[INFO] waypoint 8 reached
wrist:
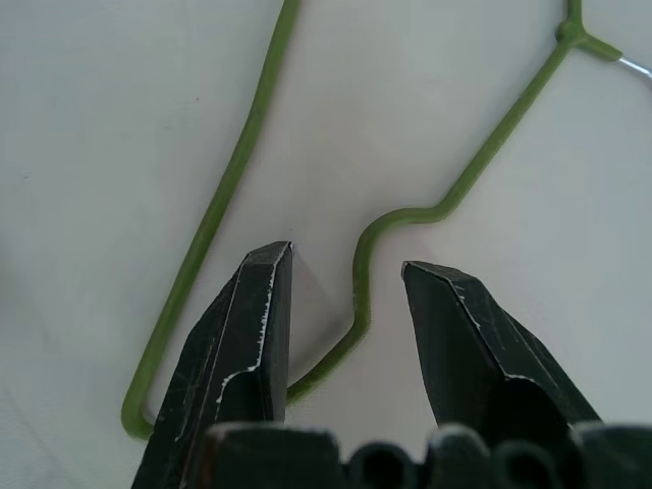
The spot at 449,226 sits 0.123 m from the camera.
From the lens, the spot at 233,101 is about 0.112 m away.
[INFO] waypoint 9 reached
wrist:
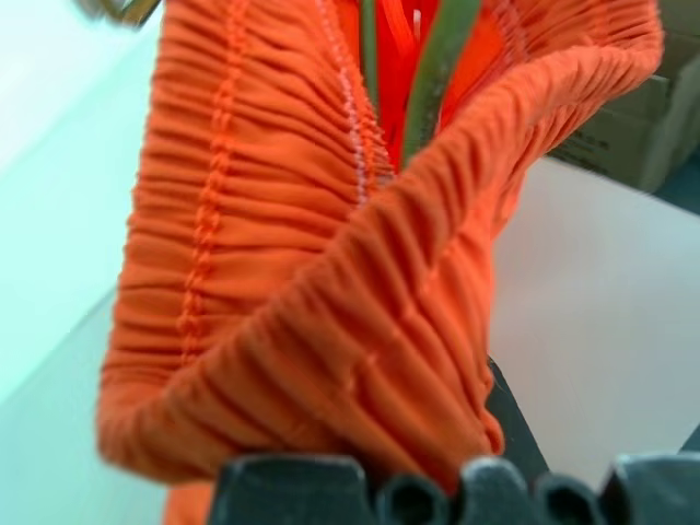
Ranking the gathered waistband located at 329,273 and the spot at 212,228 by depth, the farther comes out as the spot at 212,228.
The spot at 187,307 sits 0.102 m from the camera.
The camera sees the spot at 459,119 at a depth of 0.094 m.
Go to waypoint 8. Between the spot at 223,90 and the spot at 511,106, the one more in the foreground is the spot at 223,90.
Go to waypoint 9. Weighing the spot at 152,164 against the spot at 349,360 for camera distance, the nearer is the spot at 349,360.
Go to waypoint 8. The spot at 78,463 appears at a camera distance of 0.097 m.
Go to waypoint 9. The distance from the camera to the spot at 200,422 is 0.073 m.
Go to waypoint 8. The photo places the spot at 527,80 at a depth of 0.134 m.
